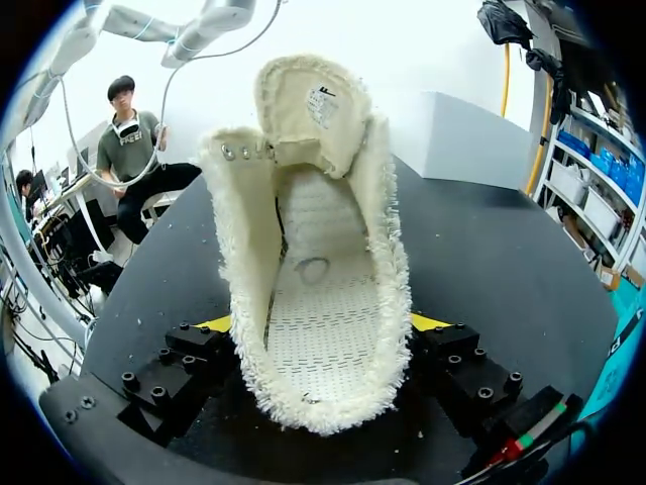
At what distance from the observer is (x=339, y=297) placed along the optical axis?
118 millimetres

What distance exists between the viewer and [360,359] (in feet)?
0.29

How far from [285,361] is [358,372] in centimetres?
3.4

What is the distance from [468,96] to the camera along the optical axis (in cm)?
114.1

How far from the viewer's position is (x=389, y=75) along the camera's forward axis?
3.646 feet

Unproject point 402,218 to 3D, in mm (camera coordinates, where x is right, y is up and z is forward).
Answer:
(79, 22, 207)

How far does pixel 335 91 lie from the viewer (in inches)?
4.36

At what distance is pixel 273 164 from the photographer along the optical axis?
0.15 meters

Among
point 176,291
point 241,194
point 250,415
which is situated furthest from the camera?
point 176,291

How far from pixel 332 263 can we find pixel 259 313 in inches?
2.40

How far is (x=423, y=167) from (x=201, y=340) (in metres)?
0.34

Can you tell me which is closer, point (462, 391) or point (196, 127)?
point (462, 391)

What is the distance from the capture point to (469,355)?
5.9 cm

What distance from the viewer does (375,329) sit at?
100 mm

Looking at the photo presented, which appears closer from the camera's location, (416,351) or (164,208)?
(416,351)

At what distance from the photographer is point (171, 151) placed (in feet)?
4.28

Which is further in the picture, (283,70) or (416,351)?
(283,70)

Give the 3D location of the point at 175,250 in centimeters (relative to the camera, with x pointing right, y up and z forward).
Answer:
(-13.9, -0.9, 16.3)

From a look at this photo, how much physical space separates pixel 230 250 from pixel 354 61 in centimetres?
155.6

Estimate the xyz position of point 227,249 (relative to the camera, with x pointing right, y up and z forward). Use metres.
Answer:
(-0.044, -0.004, 0.090)

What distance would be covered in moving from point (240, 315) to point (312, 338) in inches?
1.47

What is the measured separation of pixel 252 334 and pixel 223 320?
24 millimetres

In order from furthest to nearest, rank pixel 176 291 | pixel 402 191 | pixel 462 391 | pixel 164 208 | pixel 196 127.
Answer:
pixel 164 208 > pixel 196 127 > pixel 402 191 > pixel 176 291 > pixel 462 391
